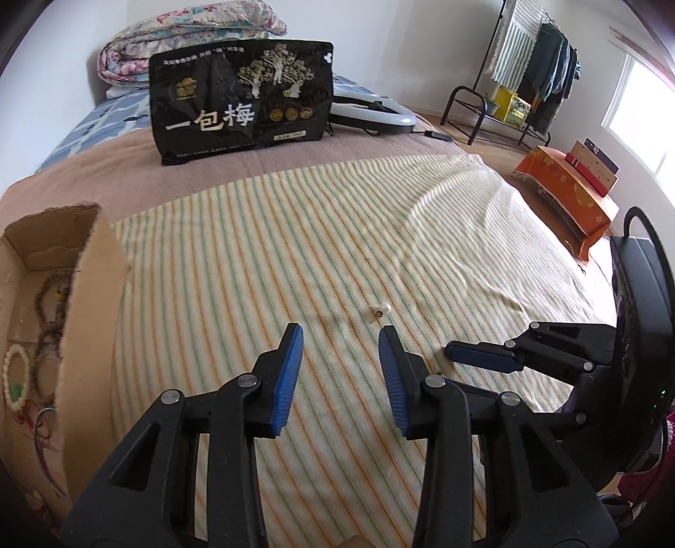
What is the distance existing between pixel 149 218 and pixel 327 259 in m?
0.17

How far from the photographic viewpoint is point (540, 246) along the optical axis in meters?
0.29

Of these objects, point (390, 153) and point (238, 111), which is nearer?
point (238, 111)

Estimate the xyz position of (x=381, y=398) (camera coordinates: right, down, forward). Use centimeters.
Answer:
(2.7, 8.2, 14.4)

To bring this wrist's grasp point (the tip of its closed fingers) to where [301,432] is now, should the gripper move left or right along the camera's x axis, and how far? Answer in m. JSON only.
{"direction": "left", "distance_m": 0.020}

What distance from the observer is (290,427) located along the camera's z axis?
0.12 metres

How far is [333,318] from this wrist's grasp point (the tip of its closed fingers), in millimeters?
43

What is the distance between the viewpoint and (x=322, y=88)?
0.29m

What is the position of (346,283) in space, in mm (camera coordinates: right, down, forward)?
(6, 13, 193)

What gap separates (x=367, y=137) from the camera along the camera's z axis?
387mm

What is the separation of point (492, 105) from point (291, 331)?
217.3 centimetres

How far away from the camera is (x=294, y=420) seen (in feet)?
0.42

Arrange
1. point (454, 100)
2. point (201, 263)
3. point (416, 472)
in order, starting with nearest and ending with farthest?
1. point (416, 472)
2. point (201, 263)
3. point (454, 100)

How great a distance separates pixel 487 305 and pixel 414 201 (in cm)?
13.7

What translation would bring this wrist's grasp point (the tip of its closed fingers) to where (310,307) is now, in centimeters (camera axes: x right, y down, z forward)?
(-1.9, -0.6, 4.5)

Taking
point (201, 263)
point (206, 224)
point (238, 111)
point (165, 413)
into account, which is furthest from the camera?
point (238, 111)

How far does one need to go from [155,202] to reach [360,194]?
0.717ft

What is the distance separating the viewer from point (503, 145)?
1858 millimetres

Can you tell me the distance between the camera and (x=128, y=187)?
0.731ft

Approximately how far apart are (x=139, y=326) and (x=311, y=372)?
12.3cm

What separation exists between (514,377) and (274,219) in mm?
249

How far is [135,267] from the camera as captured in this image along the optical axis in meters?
0.16

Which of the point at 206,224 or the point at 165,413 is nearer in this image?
the point at 165,413

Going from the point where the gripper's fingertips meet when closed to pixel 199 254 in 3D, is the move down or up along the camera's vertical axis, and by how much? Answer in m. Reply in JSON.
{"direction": "up", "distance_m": 0.044}

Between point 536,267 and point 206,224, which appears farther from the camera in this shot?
point 536,267

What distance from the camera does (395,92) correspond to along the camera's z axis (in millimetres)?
1595

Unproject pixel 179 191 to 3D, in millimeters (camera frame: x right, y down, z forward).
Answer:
(-168, -79, 231)
